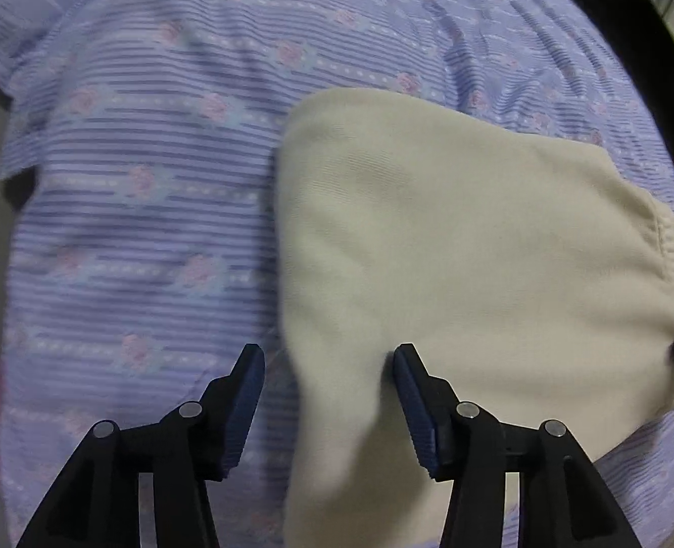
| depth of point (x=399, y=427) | 103 millimetres |
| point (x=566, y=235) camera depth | 134 millimetres |
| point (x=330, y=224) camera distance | 111 millimetres |
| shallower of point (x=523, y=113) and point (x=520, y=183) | Point (x=520, y=183) |
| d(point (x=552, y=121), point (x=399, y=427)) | 227 millimetres |
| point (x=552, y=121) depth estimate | 169 millimetres |
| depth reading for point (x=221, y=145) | 118 millimetres |
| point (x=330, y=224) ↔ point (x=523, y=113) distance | 168 millimetres |
